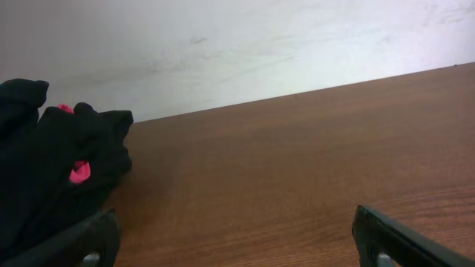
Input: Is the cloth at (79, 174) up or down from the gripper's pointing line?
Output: down
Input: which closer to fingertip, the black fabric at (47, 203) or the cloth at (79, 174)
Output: the black fabric
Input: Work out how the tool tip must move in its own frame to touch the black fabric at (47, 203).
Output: 0.192 m to the left; 0.097 m down; 0.114 m forward
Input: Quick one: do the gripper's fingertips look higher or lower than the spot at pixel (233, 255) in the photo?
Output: higher
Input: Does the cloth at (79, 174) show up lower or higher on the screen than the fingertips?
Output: higher
